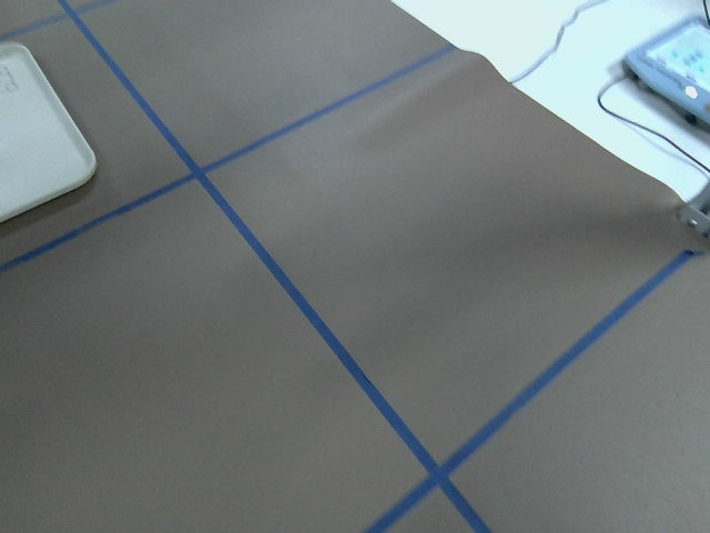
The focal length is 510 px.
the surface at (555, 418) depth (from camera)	0.424 m
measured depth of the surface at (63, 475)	0.396 m
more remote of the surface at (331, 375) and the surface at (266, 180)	the surface at (266, 180)
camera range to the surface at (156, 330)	0.468 m
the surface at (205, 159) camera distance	0.591 m
